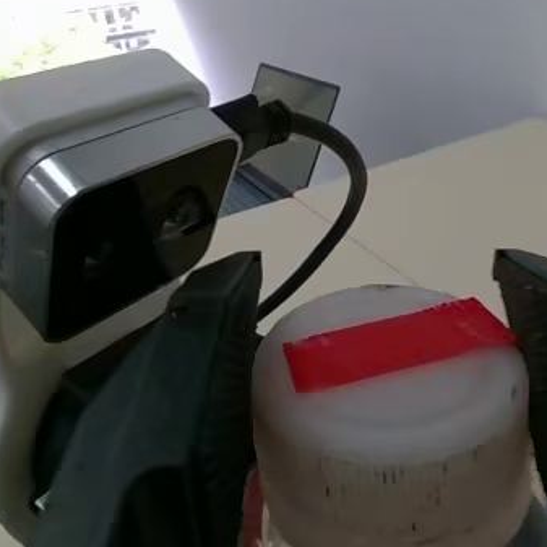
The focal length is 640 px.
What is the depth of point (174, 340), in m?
0.070
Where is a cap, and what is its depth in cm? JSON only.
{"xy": [390, 430], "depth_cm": 7.7}
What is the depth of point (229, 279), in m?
0.085
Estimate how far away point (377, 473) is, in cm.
7.5
